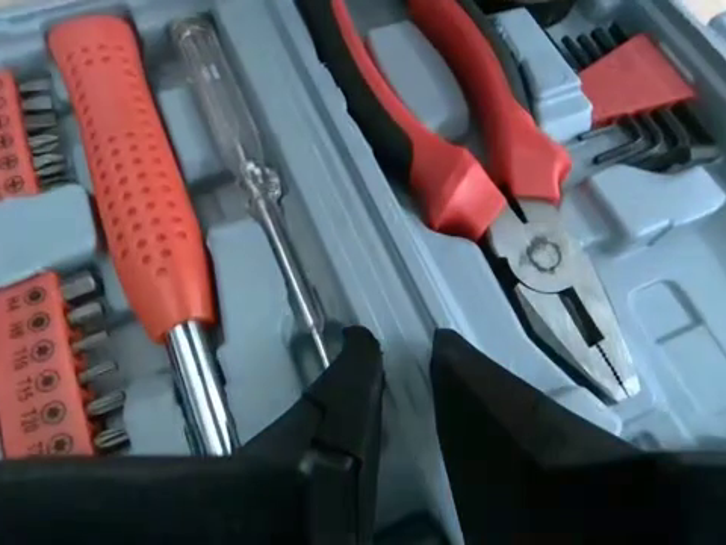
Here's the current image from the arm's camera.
> What's the camera depth reading for the spot at 592,55? Use a full sentence.
Relative to the camera, the spot at 592,55 sits at a depth of 0.158 m.
> Quick one: depth of the spot at 507,262? Use a full sentence.
Judging by eye, the spot at 507,262 is 0.123 m from the camera.
> The spot at 147,256: more than 0.05 m from the lens or not? True or false?
true
> what's the real distance the spot at 592,55 to the spot at 147,256
Use a full sentence.
distance from the spot at 592,55 to the spot at 147,256 is roughly 0.148 m
